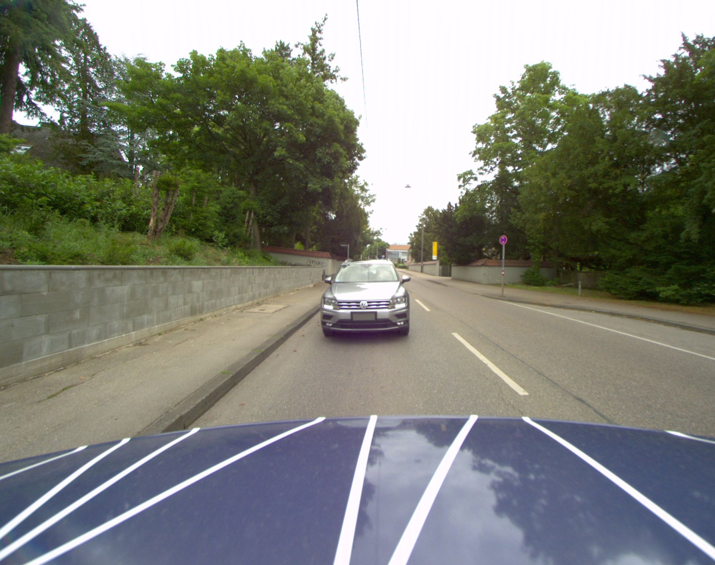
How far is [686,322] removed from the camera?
8.27m

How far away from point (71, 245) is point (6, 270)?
4.11 feet

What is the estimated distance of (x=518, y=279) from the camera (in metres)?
22.8

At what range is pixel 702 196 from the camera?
9.37 m

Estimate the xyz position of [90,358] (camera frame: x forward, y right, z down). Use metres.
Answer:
(4.34, -3.63, 1.03)

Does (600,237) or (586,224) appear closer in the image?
(586,224)

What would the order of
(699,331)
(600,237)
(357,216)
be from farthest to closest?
1. (357,216)
2. (600,237)
3. (699,331)

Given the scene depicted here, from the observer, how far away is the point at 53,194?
7316 millimetres

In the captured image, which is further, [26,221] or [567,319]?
[567,319]

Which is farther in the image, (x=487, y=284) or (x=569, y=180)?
(x=487, y=284)

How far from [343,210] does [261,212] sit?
33.3 feet

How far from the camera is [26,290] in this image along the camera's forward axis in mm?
3557

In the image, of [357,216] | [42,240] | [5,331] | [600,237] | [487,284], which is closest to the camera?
[5,331]

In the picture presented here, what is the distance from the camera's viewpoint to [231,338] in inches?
242

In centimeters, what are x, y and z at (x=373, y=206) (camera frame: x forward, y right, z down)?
(3722, 215, -972)

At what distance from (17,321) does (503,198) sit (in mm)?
27467

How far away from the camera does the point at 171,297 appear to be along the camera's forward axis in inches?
233

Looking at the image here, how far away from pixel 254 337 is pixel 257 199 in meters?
14.6

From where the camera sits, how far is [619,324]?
842 cm

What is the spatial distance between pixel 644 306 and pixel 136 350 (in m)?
16.3

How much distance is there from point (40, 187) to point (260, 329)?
18.3 ft

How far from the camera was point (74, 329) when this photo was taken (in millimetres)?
4130

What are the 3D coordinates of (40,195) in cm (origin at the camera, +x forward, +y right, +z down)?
(711, -718, -199)
